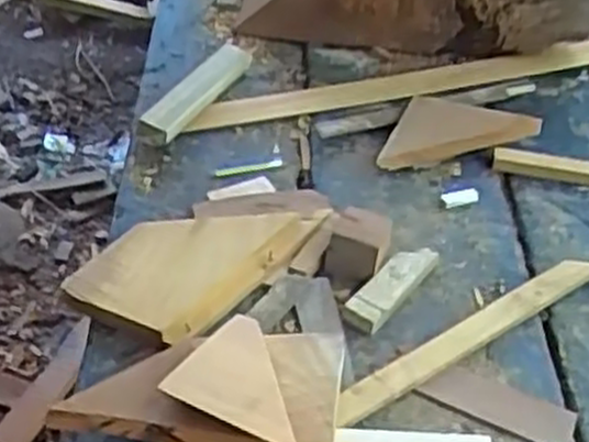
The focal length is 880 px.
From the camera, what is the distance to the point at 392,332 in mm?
860

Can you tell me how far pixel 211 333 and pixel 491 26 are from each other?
560 millimetres

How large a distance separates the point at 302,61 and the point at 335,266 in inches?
15.57

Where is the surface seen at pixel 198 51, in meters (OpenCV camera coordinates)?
(-0.131, -0.232, 1.189)

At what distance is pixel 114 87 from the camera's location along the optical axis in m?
2.13

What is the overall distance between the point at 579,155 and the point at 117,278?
1.864 ft

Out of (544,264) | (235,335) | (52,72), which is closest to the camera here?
(235,335)

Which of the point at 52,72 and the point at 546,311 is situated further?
the point at 52,72

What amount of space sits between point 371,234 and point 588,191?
11.33 inches

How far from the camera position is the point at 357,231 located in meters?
0.89

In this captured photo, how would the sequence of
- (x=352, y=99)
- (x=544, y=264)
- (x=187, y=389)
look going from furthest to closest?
(x=352, y=99)
(x=544, y=264)
(x=187, y=389)

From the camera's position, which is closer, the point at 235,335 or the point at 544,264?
the point at 235,335

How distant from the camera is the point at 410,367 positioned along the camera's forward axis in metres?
0.82

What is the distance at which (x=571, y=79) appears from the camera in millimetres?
1148

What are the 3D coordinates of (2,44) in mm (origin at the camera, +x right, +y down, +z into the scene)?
(-754, -458, 2199)

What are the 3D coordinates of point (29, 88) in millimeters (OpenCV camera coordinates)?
(-653, -327, 2102)

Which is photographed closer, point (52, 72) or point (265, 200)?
point (265, 200)

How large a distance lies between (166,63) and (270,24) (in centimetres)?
16.0

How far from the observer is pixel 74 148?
1.95 meters

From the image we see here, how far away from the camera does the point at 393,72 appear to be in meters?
1.15

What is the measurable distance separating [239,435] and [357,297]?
213 mm

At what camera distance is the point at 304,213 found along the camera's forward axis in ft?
3.08

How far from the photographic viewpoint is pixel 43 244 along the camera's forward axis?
1721 mm
